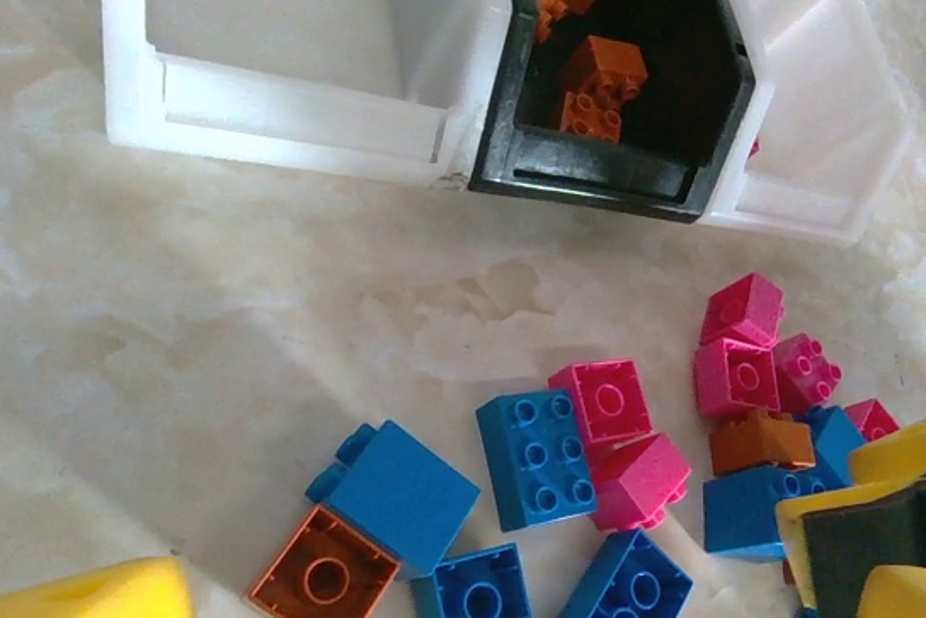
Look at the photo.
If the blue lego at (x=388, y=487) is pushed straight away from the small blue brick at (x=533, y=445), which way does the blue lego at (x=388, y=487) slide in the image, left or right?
left
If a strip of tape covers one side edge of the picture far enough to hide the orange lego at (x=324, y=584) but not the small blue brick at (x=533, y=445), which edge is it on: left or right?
left
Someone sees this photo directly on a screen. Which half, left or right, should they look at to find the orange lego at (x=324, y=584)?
left
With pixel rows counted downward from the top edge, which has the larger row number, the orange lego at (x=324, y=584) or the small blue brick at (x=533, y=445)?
the orange lego
